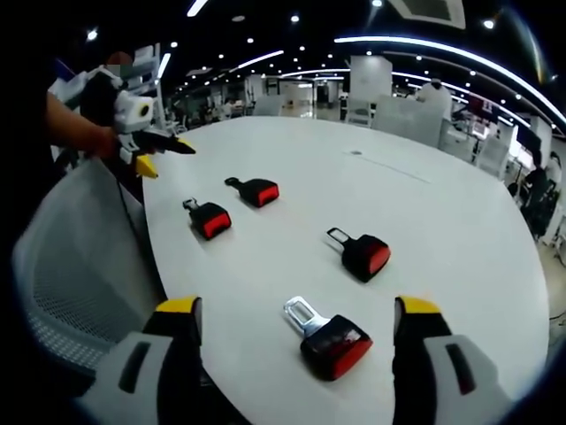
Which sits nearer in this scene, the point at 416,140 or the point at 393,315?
the point at 393,315

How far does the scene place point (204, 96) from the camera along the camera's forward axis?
4881 mm

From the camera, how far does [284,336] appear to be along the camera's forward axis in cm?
15.1

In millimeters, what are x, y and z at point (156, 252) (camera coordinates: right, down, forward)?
(-211, 56, 239)

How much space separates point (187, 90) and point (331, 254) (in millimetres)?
6879

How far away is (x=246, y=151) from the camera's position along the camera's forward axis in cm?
60.8

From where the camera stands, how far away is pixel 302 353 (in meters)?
0.135

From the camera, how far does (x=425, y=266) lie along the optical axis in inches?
7.83

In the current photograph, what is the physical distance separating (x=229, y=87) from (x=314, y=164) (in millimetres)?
6557

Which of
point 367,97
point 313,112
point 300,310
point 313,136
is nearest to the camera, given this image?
point 300,310

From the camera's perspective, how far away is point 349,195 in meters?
0.348

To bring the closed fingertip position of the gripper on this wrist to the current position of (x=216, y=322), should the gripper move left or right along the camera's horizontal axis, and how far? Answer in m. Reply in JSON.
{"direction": "left", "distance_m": 0.079}

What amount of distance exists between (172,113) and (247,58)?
115.00 inches

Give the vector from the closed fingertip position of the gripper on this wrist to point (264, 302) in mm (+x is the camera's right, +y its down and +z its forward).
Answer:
(-29, 27, 56)

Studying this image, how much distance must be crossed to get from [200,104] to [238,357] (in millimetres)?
6883

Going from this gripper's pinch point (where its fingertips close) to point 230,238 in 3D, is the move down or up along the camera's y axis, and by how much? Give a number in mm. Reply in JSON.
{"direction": "up", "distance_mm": 31}

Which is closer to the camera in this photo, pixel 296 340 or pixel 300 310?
pixel 296 340

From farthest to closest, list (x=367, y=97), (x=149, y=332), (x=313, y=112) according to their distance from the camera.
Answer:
(x=313, y=112) > (x=367, y=97) > (x=149, y=332)

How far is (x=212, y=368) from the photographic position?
119 millimetres

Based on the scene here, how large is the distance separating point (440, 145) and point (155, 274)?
1295mm

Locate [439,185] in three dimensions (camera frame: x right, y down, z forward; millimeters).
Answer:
(418, -89, 389)

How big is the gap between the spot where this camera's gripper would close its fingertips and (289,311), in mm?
54

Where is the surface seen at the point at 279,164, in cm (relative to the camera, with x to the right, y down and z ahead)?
(-2.5, -14.3, 48.8)

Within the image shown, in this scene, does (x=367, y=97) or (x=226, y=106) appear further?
(x=226, y=106)

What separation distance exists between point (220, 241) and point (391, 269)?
0.774 feet

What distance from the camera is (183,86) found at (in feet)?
14.047

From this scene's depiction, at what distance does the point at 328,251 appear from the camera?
235 mm
